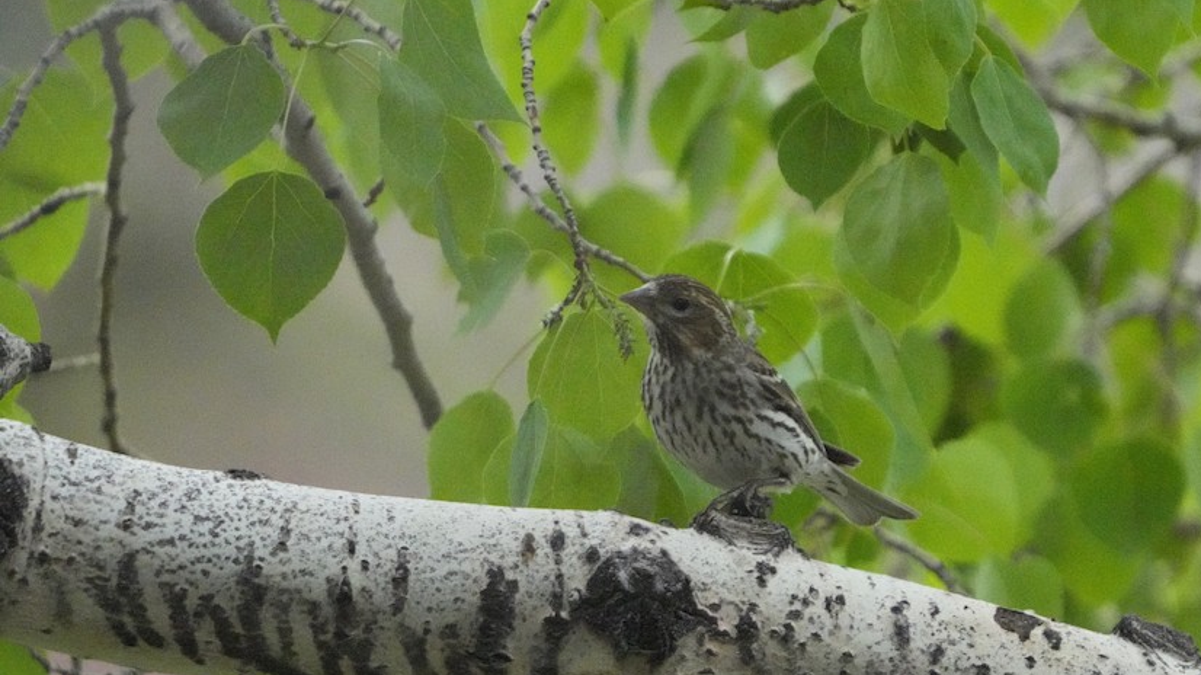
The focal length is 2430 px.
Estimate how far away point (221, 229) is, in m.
0.84
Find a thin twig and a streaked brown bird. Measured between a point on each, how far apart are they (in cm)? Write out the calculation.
Thin twig: at (112, 239), depth ≈ 99.7 cm
Streaked brown bird: at (734, 408), depth ≈ 109.8 cm
Difference in the image plane ≈ 25.9 cm
Depth difference = 109.8 - 99.7 = 10.1 cm
Distance = sqrt(difference in the image plane^2 + depth difference^2) = sqrt(25.9^2 + 10.1^2) = 27.8 cm
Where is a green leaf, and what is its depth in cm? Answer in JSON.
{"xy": [269, 246], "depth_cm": 84.3}
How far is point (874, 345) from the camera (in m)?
1.00
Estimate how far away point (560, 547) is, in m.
0.84
